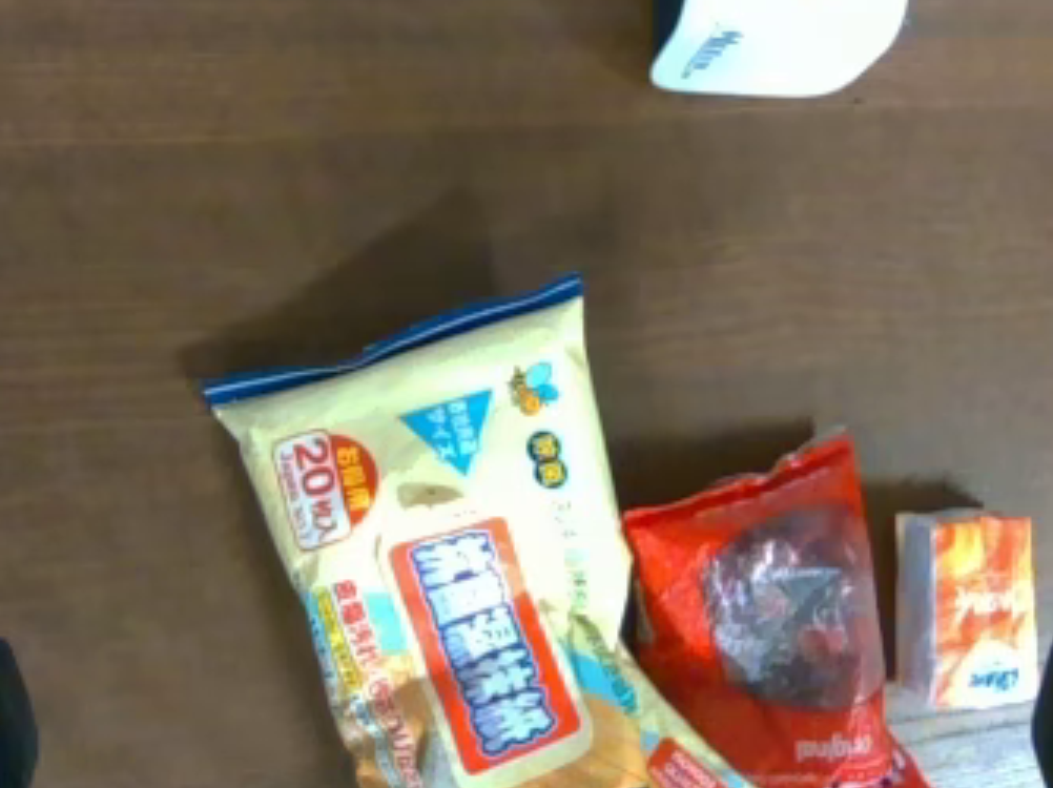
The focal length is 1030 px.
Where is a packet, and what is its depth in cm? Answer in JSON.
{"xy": [543, 780], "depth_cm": 34.0}
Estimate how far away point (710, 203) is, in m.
0.430
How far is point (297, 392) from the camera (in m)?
0.362
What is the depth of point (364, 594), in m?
0.349
